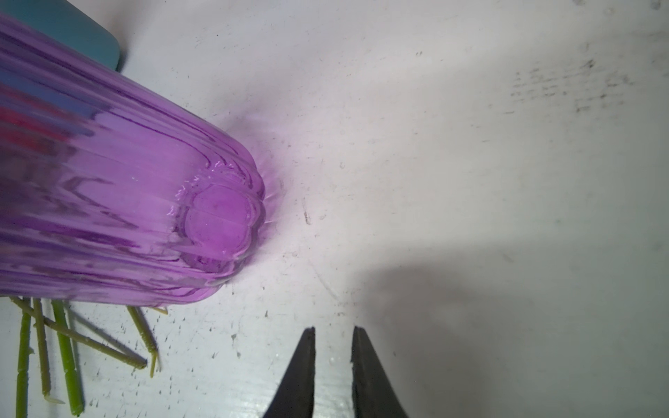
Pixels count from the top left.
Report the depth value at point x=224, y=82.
About 21.3 centimeters.
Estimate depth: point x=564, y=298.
About 9.7 centimeters.
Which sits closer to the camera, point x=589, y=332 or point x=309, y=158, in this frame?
Going with point x=589, y=332.
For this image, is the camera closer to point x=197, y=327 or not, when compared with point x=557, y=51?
No.
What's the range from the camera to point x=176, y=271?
That's 11.1 centimeters.
